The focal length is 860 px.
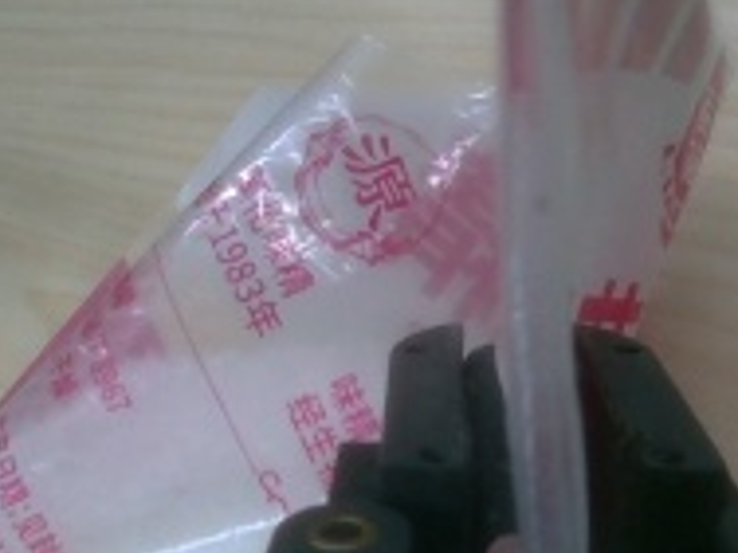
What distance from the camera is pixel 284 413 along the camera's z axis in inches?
6.62

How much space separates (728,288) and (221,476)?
10.1 centimetres

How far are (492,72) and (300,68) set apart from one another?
6.3 centimetres

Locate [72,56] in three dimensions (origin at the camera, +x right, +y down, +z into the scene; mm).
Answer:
(-105, -78, 318)

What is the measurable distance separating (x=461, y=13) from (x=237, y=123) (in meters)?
0.07

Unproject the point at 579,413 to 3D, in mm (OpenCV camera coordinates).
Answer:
(22, 14, 87)

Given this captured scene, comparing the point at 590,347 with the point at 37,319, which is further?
the point at 37,319

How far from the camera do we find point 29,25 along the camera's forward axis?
351 mm

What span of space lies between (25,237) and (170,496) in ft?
0.40

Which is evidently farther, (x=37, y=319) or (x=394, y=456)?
(x=37, y=319)

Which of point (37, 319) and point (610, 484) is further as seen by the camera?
point (37, 319)

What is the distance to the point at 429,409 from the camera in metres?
0.09

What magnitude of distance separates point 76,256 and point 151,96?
0.212 ft

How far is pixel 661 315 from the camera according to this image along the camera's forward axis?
152 millimetres

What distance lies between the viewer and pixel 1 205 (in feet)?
0.90

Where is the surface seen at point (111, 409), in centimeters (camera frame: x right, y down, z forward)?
(-5.2, 2.7, 17.7)

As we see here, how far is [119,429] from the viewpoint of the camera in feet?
0.57

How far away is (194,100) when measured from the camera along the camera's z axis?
265 mm

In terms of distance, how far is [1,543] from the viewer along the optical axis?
167 millimetres

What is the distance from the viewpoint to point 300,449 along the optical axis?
0.16 meters
